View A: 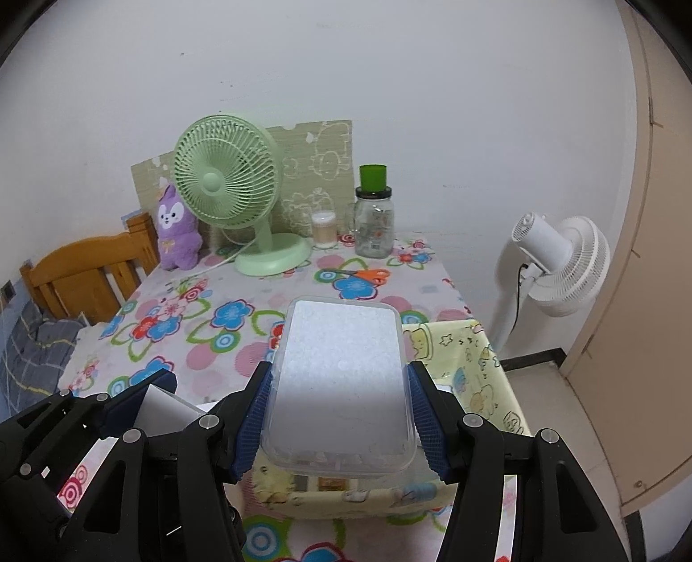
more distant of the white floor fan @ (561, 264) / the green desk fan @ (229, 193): the white floor fan
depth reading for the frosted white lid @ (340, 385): 10.1 cm
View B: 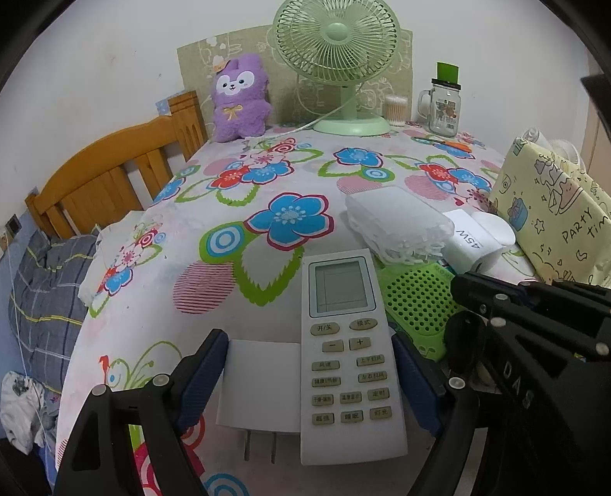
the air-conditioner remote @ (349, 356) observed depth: 9.8 cm
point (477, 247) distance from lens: 14.4 cm
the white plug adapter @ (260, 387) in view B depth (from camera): 9.2 cm
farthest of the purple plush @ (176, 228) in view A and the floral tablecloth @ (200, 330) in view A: the purple plush
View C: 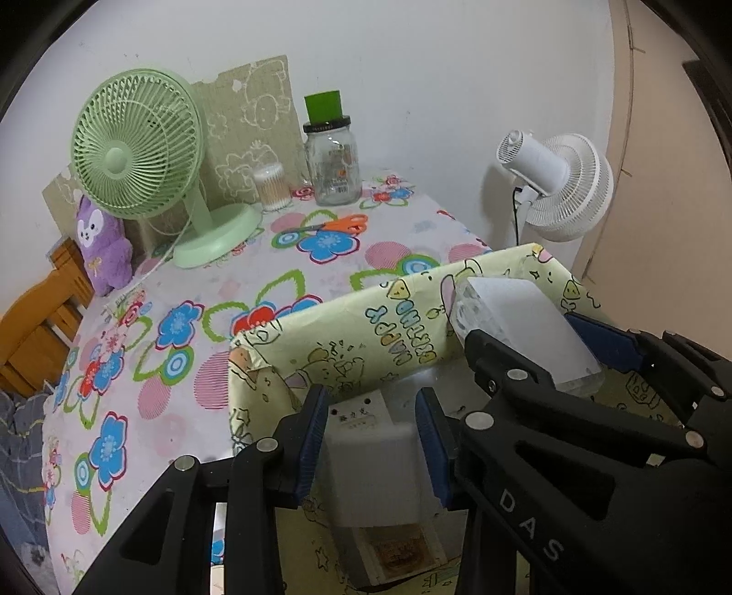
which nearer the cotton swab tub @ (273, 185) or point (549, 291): point (549, 291)
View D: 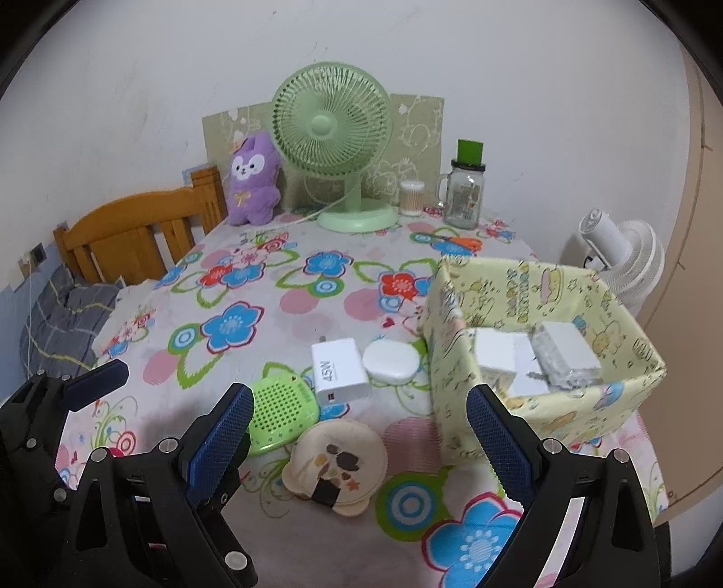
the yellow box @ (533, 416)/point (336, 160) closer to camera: the yellow box @ (533, 416)
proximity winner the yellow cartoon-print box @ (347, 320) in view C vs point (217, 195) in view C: the yellow cartoon-print box @ (347, 320) in view C
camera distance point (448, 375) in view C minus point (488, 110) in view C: -29.1 cm
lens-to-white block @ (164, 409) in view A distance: 9.8 cm
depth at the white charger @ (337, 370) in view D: 23.6 cm
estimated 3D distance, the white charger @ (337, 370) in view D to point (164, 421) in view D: 18.7 cm
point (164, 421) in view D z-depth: 21.1 cm
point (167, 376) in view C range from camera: 23.7 cm
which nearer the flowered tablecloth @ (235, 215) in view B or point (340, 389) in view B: point (340, 389) in view B
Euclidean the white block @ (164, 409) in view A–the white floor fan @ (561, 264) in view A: 76.1 cm
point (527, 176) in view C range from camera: 48.1 cm
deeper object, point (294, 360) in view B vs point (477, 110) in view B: point (477, 110) in view B
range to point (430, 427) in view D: 21.5 cm
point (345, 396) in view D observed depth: 23.3 cm
